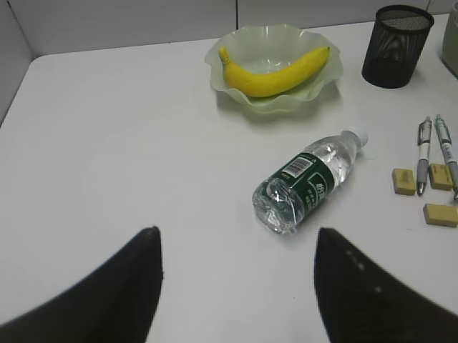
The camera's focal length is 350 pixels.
[request] How deep is the bottle relative to the fingertips, in the gripper's pointing direction? Tell me briefly.
[reply] Approximately 24.3 centimetres.
[request] So is the bottle left of the fingers, or right of them? Tell me briefly.
[reply] My answer: right.
